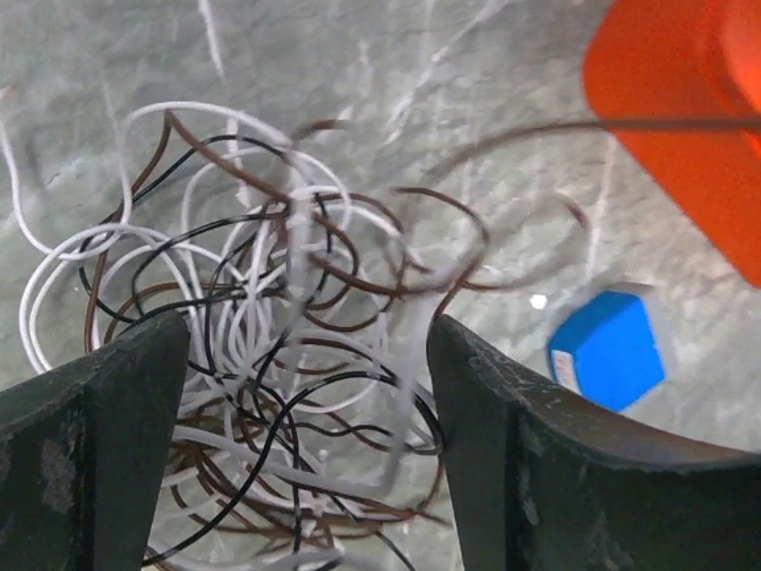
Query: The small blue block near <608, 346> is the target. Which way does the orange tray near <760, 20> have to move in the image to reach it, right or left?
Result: left
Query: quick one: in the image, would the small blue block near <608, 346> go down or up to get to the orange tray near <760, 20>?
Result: up
